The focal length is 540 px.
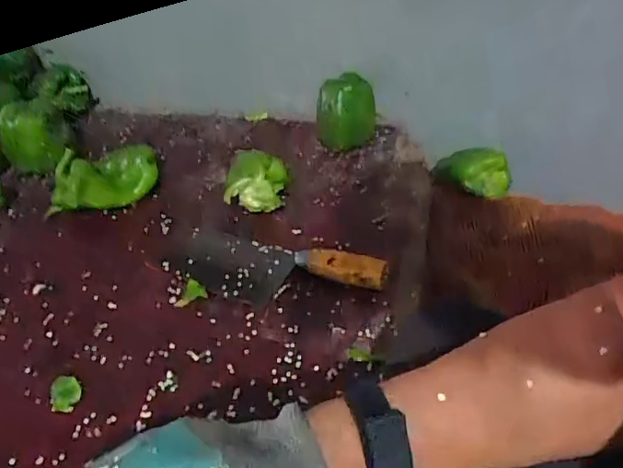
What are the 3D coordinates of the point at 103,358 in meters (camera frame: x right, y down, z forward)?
(-0.197, 0.118, 0.515)

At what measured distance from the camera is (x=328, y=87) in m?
0.695

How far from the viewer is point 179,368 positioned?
50.0 centimetres

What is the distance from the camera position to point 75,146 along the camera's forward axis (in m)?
0.787

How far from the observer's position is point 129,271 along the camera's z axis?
0.598 m

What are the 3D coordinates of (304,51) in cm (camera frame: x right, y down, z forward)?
(-0.8, -20.7, 61.8)

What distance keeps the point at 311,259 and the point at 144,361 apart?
0.192m

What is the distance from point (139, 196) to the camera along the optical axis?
66.9cm

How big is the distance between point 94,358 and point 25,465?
10.6cm

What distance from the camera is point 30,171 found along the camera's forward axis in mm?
706

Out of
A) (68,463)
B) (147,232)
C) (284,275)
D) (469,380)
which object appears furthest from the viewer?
(147,232)

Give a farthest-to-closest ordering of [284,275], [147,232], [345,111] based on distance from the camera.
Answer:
[345,111], [147,232], [284,275]

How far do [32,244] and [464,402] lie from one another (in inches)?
21.47

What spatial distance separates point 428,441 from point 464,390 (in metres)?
0.033

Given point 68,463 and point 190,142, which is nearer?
point 68,463

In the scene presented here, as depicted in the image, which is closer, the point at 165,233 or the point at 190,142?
the point at 165,233

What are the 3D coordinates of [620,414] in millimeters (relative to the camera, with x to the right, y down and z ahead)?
(167, 97, 294)

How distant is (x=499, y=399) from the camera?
0.290 metres

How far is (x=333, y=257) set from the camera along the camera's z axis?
55.8cm

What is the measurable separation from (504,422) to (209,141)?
22.18 inches

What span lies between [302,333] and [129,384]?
0.539 ft

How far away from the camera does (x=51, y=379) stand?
1.640 ft

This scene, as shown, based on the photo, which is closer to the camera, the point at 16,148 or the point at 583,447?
the point at 583,447
